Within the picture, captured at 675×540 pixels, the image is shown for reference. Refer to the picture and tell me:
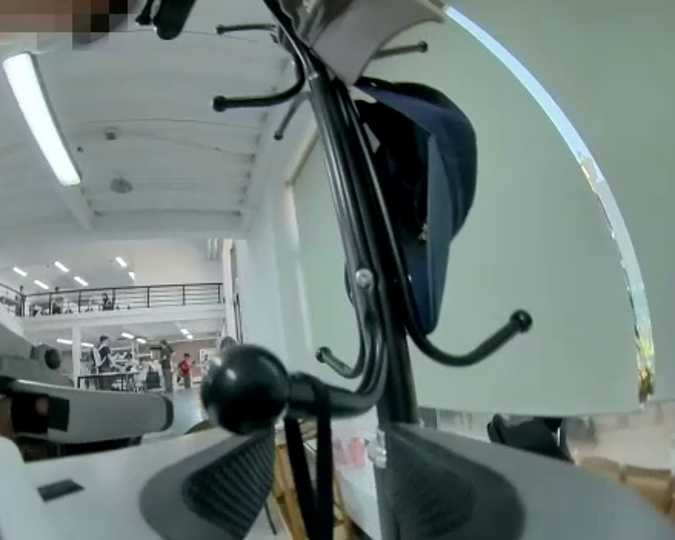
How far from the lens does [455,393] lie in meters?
0.68

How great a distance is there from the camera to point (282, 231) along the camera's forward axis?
1956 millimetres

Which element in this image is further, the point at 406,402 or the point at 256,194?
the point at 256,194

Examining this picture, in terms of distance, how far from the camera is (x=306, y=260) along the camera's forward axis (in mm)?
1798

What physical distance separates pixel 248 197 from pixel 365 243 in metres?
2.81

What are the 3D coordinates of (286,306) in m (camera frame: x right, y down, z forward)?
(-0.388, 0.275, 1.726)

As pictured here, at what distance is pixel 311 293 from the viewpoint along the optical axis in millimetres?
1711

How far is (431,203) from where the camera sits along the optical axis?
14.1 centimetres

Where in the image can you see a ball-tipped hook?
(246, 385)

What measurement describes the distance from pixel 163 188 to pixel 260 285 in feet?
4.98

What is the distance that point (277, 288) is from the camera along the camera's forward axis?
71.12 inches

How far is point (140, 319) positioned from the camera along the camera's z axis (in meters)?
4.23

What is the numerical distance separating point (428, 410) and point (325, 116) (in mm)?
1076

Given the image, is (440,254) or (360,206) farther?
(360,206)

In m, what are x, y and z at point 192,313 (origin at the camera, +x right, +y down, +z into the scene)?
(-3.320, 0.893, 4.761)

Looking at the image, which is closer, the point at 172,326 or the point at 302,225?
the point at 302,225

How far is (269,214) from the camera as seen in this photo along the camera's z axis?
204.6cm

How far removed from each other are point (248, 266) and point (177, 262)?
3.12m
